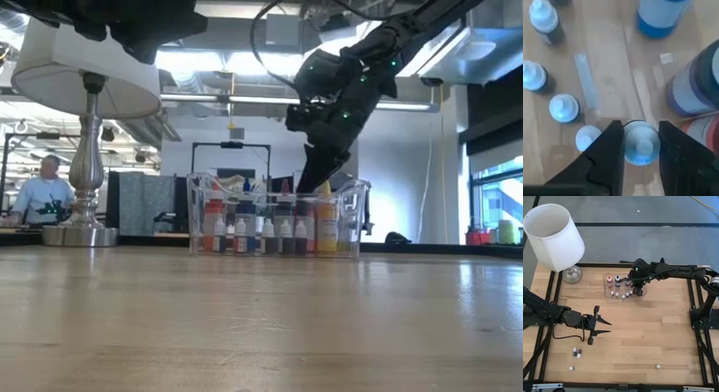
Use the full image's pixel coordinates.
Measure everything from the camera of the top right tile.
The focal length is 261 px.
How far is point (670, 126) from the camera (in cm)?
10.1
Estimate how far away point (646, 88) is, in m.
0.19
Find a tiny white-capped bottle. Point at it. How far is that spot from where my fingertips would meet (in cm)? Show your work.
Where the fingertips would meet: pixel (638, 141), depth: about 10.9 cm
Tiny white-capped bottle: pixel (640, 145), depth: about 9.7 cm
Forward = object depth - fingertip depth = 9.7 - 10.9 = -1.2 cm
Right of the fingertips: about -0.1 cm
Down from the fingertips: about -0.1 cm
Distance = sqrt(forward^2 + right^2 + down^2) = sqrt((-1.2)^2 + (-0.1)^2 + (-0.1)^2) = 1.2 cm
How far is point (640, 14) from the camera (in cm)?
18.3
